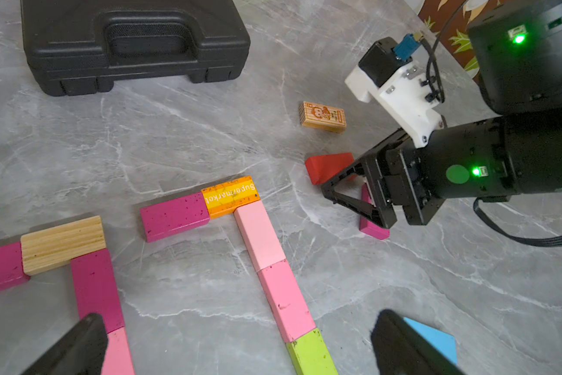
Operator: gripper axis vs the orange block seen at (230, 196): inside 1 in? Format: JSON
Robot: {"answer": false}
